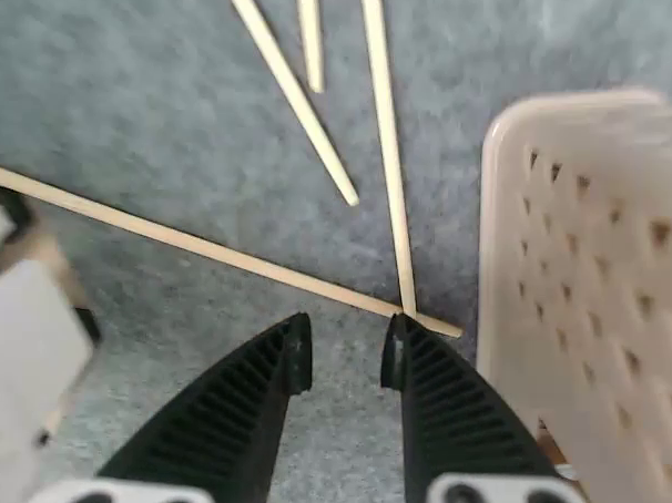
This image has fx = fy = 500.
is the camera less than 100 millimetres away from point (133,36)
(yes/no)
no
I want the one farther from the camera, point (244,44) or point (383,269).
Comparing point (383,269) and point (244,44), the more distant object is point (383,269).
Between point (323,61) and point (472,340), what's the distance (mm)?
Straight-line distance, point (323,61) to point (472,340): 133 millimetres.
